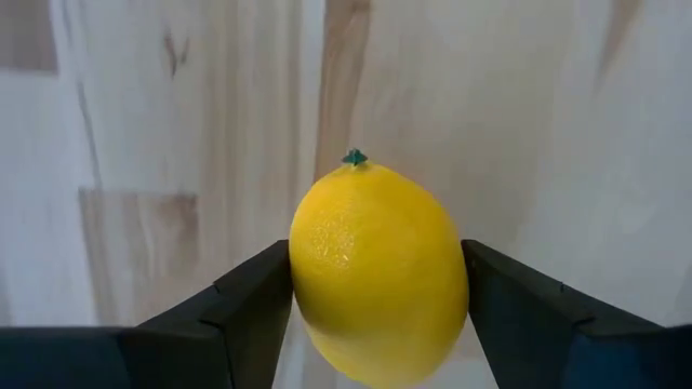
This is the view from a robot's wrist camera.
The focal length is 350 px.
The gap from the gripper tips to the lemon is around 2.7 centimetres.
